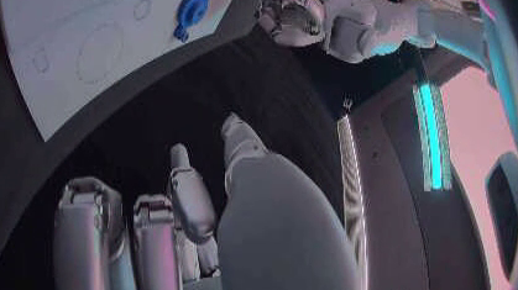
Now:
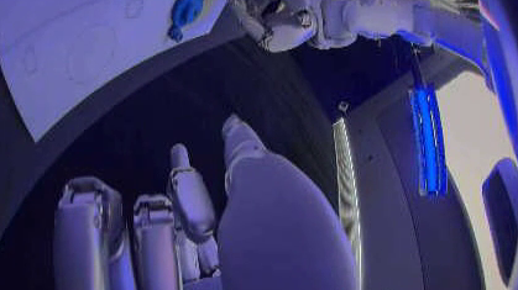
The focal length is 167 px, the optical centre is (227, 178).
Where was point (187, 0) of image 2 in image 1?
[192, 1]
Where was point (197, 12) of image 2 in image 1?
[202, 13]
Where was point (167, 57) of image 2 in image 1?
[173, 57]
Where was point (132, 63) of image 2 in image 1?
[140, 63]
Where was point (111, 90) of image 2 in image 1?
[119, 90]
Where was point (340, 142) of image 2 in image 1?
[344, 140]
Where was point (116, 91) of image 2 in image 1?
[124, 92]
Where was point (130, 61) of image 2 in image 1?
[137, 61]
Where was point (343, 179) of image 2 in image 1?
[347, 177]
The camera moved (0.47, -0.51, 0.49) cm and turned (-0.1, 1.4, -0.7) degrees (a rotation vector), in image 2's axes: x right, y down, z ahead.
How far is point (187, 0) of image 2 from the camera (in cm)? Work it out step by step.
Same point in image 1: (192, 1)
Lens distortion: too large to triangulate
Depth ≈ 18.4 cm
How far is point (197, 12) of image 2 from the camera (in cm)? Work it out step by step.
Same point in image 1: (202, 13)
Lens distortion: too large to triangulate
Depth ≈ 21.6 cm
